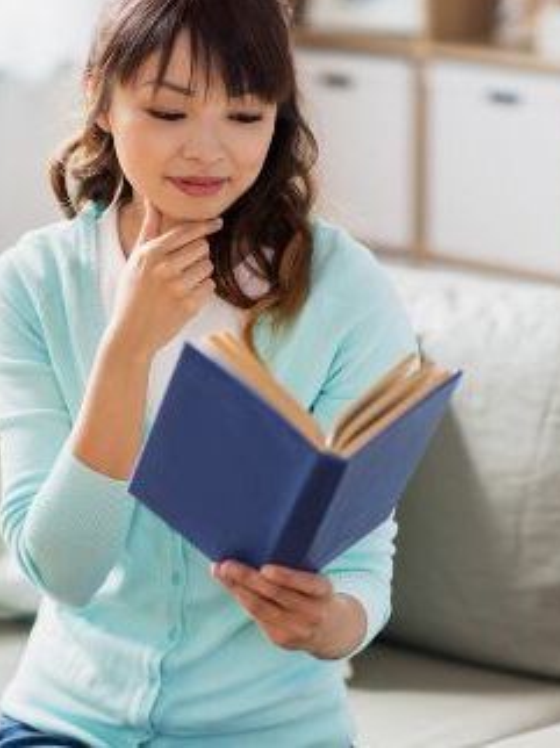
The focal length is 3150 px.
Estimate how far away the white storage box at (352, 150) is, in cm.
538.4
